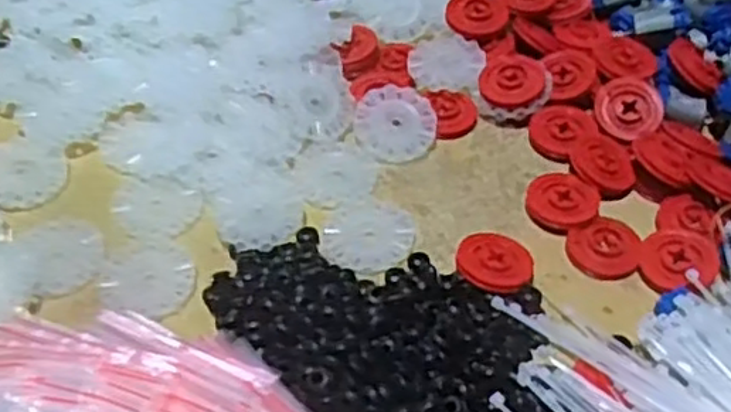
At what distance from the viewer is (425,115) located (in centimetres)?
41.8

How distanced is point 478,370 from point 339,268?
7.8 centimetres

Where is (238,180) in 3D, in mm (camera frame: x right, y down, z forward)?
(-57, -12, 392)

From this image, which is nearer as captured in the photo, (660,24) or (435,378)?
(435,378)

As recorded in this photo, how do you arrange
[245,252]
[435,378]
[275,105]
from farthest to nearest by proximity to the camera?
[275,105] > [245,252] > [435,378]

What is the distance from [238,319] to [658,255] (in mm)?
179

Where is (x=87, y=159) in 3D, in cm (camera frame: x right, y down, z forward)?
(-13.2, -2.2, 41.2)

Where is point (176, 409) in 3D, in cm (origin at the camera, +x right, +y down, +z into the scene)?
(-6.7, 7.3, 30.7)

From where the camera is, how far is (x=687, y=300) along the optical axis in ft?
1.095

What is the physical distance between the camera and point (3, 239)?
1.223ft

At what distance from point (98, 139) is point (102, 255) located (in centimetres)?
6.9

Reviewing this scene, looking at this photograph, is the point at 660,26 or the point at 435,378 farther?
the point at 660,26

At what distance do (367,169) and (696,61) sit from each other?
0.168 metres

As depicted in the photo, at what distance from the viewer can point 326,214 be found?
1.269 feet

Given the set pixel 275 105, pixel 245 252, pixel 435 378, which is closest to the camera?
pixel 435 378

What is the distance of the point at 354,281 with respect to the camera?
1.170 ft

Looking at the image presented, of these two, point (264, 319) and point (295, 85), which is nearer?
point (264, 319)

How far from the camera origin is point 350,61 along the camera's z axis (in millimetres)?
447

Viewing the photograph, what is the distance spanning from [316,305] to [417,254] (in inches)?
2.07

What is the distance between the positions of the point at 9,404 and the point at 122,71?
184 millimetres

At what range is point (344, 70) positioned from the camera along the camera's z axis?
1.457ft

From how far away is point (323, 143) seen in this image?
0.412 m

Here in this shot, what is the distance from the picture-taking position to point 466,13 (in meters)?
0.456
